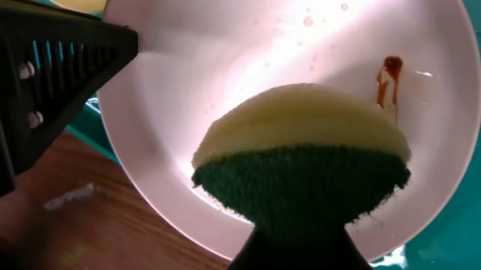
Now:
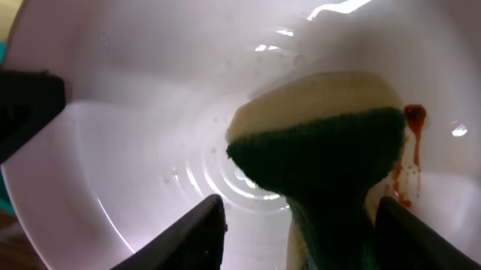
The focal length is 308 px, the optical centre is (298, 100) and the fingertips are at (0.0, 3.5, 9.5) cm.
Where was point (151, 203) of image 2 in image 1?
[193, 130]
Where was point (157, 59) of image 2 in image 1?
[202, 20]
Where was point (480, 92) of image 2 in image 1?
[441, 52]
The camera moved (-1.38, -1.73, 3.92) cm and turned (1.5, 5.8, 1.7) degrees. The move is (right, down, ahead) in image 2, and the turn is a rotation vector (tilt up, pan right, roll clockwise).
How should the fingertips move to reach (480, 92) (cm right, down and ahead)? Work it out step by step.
In image 1: (441, 52)
Lens distortion: small
Without the rotation = (441, 52) rotated by (-1.5, -5.8, -1.7) degrees = (403, 58)
Parallax in x = 403 - 480 = -77 px
Pixels from centre = 403 - 298 = 105 px
Depth = (focal length × move right - pixels from centre × move ahead) / parallax = (308 × (-1.38) - 105 × 3.92) / (-77) = (-425.04 - 411.6) / (-77) = -836.64 / (-77) = 10.9 cm
Right of the camera = (x - centre x) × depth / focal length = (480 - 298) × 10.9 / 308 = 6.4 cm
Down from the camera = (y - centre y) × depth / focal length = (92 - 100) × 10.9 / 308 = -0.3 cm
From the fingertips = (right, down, depth) - fingertips = (6.4, -0.3, 10.9) - (0.0, 3.5, 9.5) = (6.4, -3.8, 1.4) cm
Is that point where the fingertips would close? no
